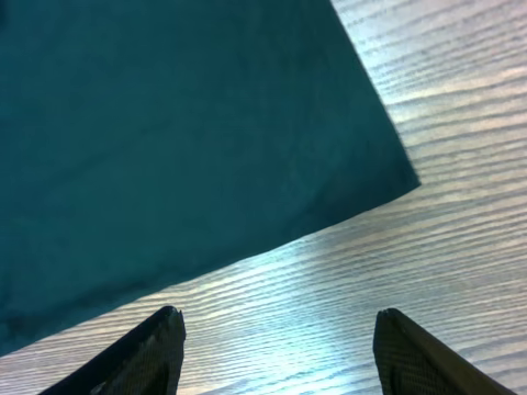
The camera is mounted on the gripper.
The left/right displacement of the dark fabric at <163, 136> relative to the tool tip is 8.0 centimeters left.
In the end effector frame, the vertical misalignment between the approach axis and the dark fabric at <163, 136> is 0.7 centimeters up.
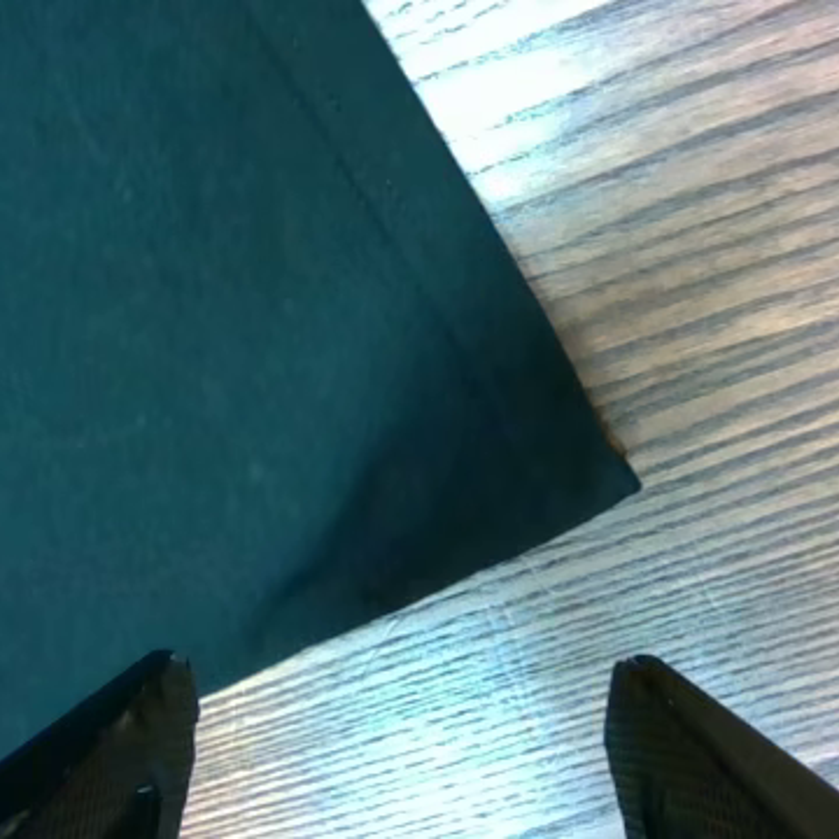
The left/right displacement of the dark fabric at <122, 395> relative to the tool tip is 6.0 centimeters left.
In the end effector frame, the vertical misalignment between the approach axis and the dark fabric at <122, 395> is 0.7 centimeters up.
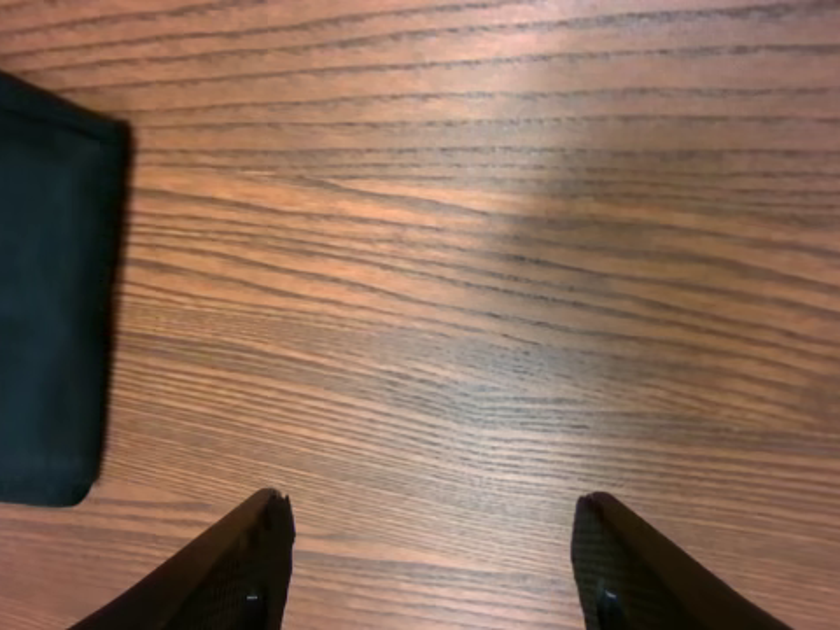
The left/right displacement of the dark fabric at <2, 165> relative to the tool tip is 17.5 centimeters left.
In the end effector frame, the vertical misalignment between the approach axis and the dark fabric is 3.1 centimeters up.
